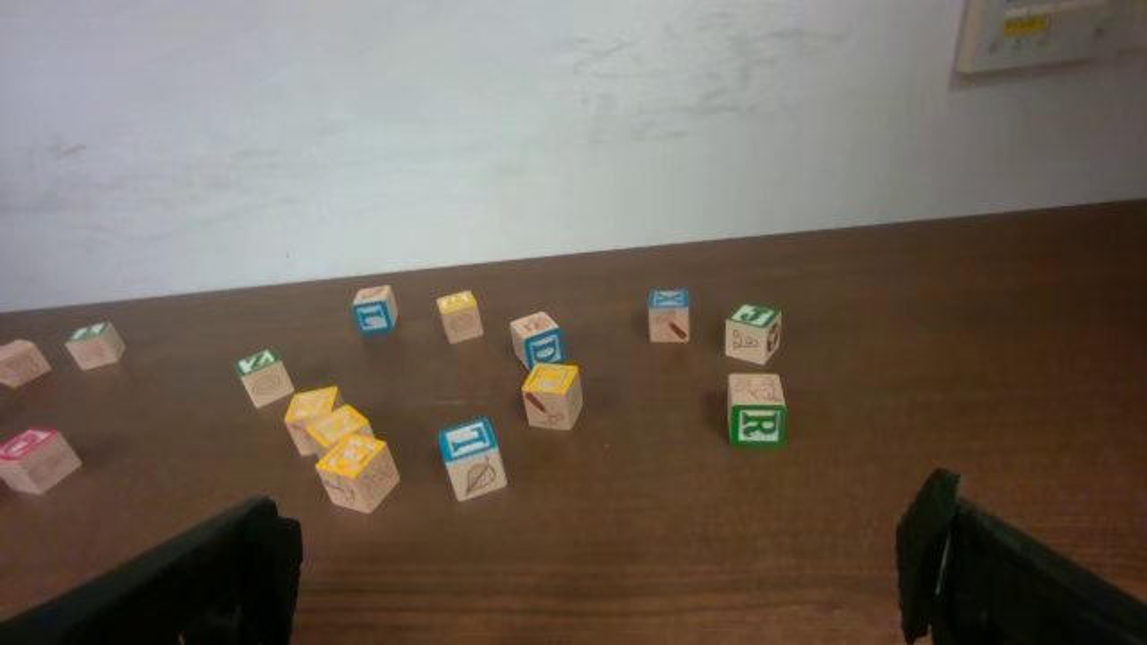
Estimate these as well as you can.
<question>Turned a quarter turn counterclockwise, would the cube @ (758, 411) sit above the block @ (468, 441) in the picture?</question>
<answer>yes</answer>
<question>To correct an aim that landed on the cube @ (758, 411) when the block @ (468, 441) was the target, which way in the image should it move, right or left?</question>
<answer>left</answer>
